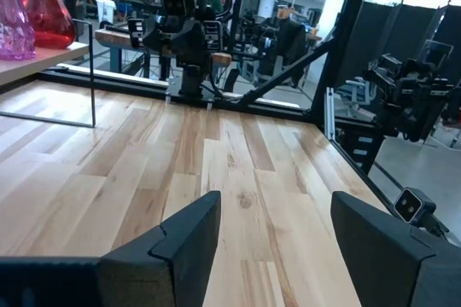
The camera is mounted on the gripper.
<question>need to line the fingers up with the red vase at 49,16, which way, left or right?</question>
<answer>left</answer>
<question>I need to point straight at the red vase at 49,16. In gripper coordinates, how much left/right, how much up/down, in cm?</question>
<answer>left by 29.0 centimeters, up by 10.7 centimeters</answer>
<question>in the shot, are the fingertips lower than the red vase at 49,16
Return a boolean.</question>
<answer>true</answer>
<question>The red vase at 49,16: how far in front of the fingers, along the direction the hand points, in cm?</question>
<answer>about 31.6 centimeters</answer>
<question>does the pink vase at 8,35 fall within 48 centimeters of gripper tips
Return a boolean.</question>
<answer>true</answer>
